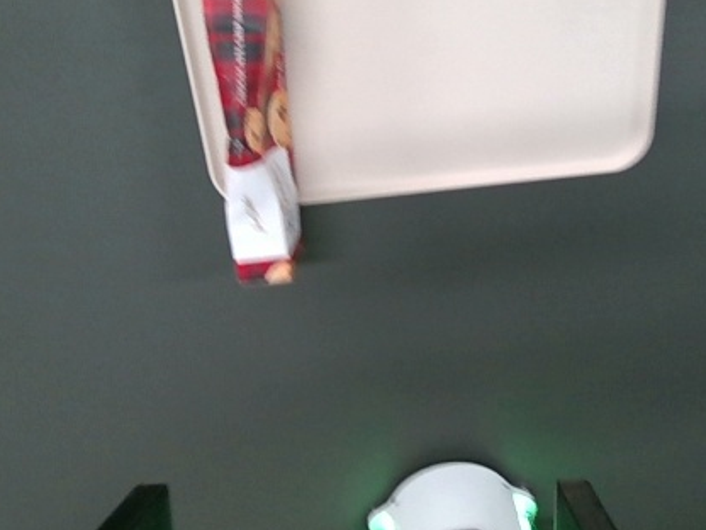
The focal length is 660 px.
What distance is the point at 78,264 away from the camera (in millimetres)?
582

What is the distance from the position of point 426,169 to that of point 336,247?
103 mm

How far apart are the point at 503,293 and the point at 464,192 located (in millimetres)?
105

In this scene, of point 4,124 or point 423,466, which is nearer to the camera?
point 4,124

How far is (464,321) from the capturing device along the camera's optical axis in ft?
1.988

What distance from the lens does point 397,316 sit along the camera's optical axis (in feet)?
1.976

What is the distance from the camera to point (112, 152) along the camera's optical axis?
542 mm

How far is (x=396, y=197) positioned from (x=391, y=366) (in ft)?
0.548

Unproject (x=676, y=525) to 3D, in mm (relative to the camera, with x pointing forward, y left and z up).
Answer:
(720, -371, -299)

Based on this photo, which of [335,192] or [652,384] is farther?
[652,384]

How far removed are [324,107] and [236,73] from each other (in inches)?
3.47

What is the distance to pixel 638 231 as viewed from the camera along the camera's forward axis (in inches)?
22.42

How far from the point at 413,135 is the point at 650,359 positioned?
1.073ft

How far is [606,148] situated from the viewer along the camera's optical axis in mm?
538

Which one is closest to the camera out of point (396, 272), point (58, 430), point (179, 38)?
point (179, 38)

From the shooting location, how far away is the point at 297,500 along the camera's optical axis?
2.269 ft

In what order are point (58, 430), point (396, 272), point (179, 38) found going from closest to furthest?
point (179, 38)
point (396, 272)
point (58, 430)

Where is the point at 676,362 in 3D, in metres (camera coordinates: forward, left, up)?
(0.626, -0.321, -0.097)

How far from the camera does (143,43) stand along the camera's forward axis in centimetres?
50.9

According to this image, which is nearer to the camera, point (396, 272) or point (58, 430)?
point (396, 272)

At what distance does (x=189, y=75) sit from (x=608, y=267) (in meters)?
0.392

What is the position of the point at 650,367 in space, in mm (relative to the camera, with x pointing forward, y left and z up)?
(628, -295, -102)

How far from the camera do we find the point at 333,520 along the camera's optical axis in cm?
70.4
